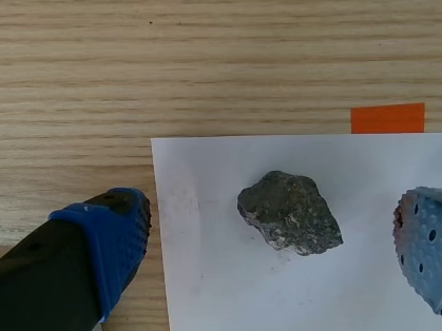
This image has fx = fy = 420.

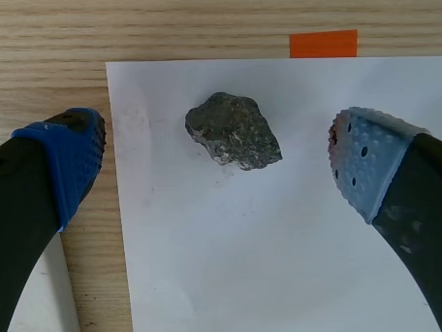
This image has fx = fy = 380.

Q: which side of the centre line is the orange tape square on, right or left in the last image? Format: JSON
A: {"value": "right"}
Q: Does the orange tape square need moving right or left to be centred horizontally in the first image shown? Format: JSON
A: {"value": "left"}
